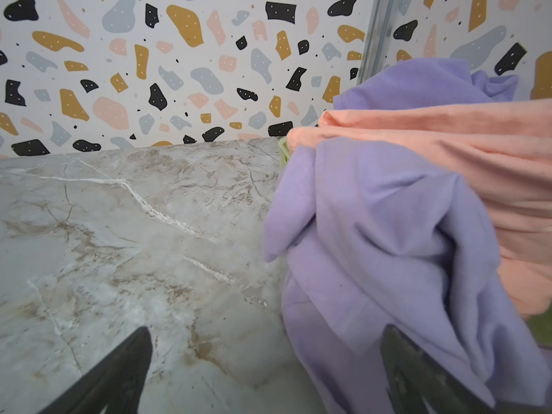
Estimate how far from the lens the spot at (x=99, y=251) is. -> 26.1 cm
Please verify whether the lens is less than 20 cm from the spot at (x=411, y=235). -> Yes
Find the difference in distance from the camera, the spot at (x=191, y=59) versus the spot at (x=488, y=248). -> 29.2 cm
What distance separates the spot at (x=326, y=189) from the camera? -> 13.1 cm
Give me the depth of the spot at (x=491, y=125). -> 17.1 cm
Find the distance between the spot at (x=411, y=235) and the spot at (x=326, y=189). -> 4.5 cm
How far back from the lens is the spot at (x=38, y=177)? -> 36.3 cm
